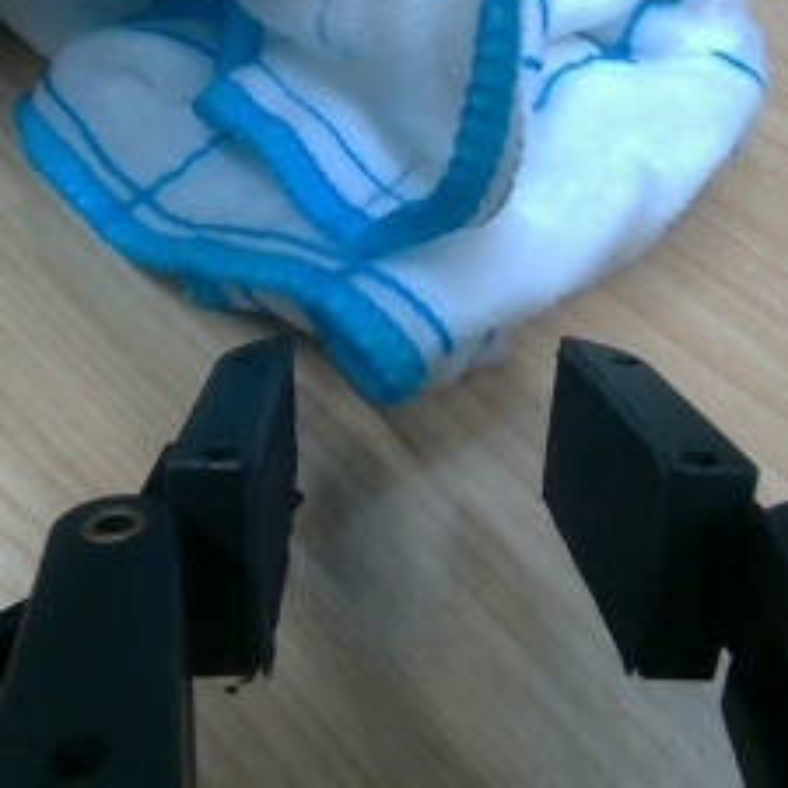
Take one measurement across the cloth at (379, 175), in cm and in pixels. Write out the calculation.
Actual size ~ 11.1 cm
Endpoints: (40, 175), (709, 175)
Size in the image = 709 - 40 = 669 px
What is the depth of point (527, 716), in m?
0.108
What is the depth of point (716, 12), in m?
0.131
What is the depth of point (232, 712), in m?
0.104
